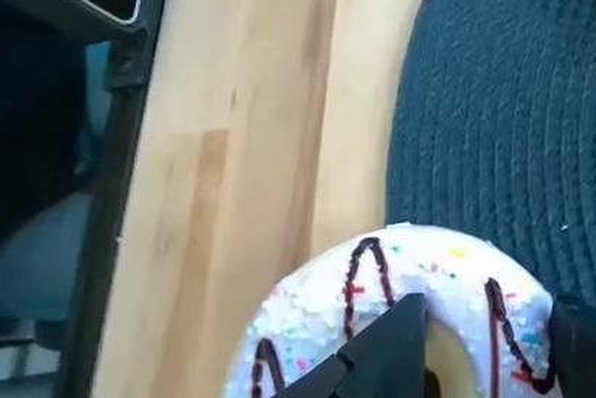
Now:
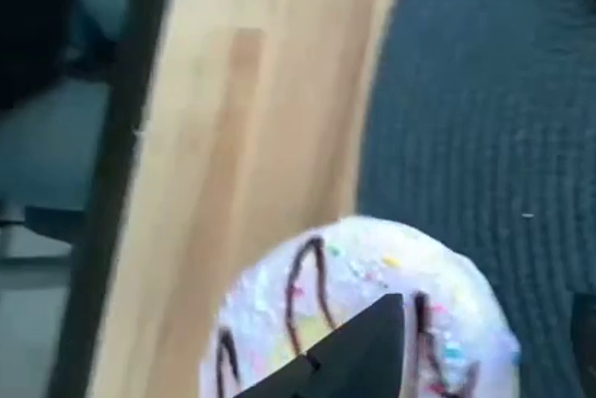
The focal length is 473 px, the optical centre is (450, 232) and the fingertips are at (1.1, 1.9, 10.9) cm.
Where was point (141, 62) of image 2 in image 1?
[119, 175]
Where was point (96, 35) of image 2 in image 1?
[97, 147]
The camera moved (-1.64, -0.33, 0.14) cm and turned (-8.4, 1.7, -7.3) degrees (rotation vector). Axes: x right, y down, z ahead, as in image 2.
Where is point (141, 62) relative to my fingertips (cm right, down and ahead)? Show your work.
Match in image 1: (119, 175)
Lens distortion: small
Corrected for the turn = (119, 175) rotated by (8.4, -1.7, 7.3) degrees = (100, 55)
Parallax in x = 100 - 141 = -41 px
Pixels from centre = 100 - 450 = -350 px
Depth = (focal length * move right - pixels from centre * move ahead) / parallax = (473 * (-1.64) - (-350) * 0.14) / (-41) = (-775.72 - (-49)) / (-41) = -726.72 / (-41) = 17.7 cm
Right of the camera ~ -11.8 cm
Down from the camera ~ -6.4 cm
Offset = (right, down, depth) - fingertips = (-11.8, -6.4, 17.7) - (1.1, 1.9, 10.9) = (-12.9, -8.3, 6.8) cm
Between the fingers? no
